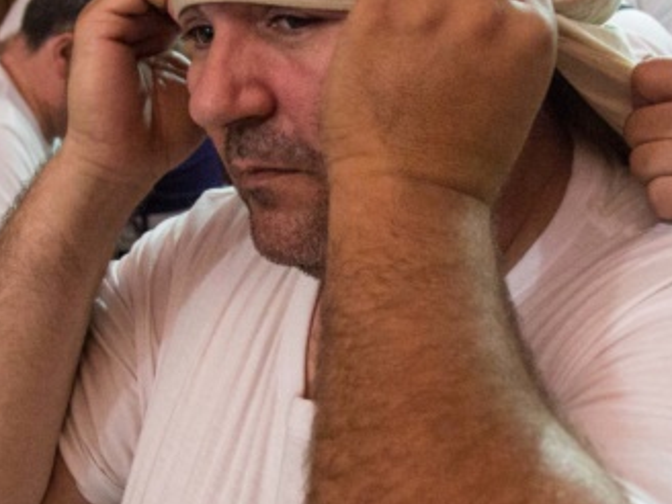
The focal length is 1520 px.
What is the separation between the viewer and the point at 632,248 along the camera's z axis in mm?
982

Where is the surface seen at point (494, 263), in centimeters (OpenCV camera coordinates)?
(9, 1, 86)

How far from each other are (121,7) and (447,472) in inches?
23.9

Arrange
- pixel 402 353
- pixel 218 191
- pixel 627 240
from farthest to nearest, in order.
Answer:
1. pixel 218 191
2. pixel 627 240
3. pixel 402 353

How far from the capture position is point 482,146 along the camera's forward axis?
0.85 meters

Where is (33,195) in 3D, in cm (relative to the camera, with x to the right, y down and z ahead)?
(-25, -5, 124)

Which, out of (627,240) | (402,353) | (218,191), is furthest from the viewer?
(218,191)

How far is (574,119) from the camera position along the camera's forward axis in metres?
1.10

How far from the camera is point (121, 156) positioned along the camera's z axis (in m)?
1.23

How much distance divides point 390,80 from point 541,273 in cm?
25

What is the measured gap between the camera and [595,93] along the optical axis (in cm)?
103

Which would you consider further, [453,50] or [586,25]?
[586,25]

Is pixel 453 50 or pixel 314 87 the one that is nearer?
pixel 453 50

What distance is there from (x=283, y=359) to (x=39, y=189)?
28 cm

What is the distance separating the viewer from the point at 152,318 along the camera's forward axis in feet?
4.15

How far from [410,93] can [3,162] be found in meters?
1.70

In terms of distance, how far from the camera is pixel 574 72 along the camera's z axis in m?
1.02

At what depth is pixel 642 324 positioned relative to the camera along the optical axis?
90cm

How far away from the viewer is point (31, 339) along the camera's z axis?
118 cm

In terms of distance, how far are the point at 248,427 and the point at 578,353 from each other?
0.26 m

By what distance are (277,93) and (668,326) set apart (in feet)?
1.07

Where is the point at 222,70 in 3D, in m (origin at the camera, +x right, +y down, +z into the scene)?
(-0.08, -0.13, 1.06)
